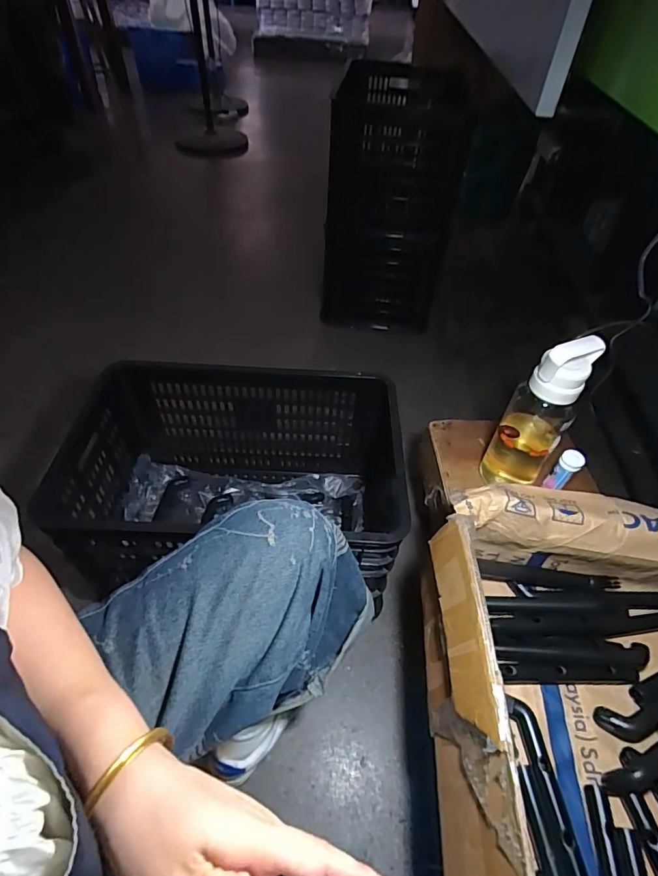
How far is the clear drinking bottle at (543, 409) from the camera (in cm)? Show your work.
Edges: (579, 337), (504, 482)
Actual size ≈ 25.2 cm
Size in the image = √((579 − 504)² + (482 − 337)²) = 163 px
Focal length ≈ 460 px
Distance from the camera = focal length × actual size ÷ size in the image = 460 × 25.2 ÷ 163 = 71.1 cm
